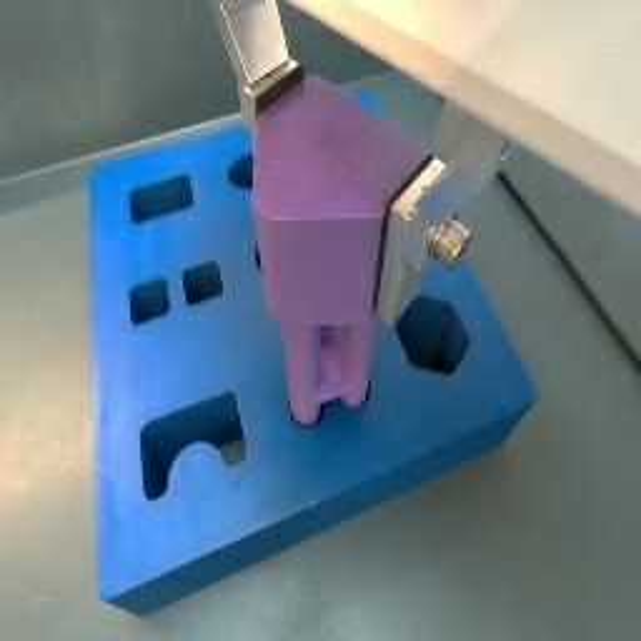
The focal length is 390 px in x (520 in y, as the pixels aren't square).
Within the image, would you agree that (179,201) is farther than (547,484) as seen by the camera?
Yes

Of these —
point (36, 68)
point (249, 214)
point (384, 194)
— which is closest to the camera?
point (384, 194)

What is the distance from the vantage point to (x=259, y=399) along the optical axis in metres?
0.207

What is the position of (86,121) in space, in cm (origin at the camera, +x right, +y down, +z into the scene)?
(-21.0, -13.8, 35.7)

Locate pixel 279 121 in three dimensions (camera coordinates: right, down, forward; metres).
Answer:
(-0.012, -0.052, 0.136)

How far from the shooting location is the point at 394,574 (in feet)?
0.710

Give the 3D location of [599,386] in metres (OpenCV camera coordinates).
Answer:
(0.199, 0.035, 0.269)

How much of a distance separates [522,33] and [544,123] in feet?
0.039

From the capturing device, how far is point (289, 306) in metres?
0.138

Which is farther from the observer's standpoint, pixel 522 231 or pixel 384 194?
pixel 522 231

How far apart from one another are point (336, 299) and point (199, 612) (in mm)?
158

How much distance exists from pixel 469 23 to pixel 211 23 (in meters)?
0.347

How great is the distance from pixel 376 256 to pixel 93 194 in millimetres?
240

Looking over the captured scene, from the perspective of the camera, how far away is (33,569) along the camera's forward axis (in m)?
0.215

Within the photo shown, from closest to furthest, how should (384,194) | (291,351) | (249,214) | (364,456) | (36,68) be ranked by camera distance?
1. (384,194)
2. (291,351)
3. (364,456)
4. (249,214)
5. (36,68)

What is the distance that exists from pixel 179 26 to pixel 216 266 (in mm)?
204

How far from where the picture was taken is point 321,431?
20.0cm

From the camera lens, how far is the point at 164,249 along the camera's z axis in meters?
0.252

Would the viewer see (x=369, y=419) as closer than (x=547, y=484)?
Yes

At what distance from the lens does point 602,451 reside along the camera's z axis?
0.249 m

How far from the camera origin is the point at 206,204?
10.67 inches

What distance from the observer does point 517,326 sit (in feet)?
0.953

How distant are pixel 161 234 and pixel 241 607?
17.7 cm
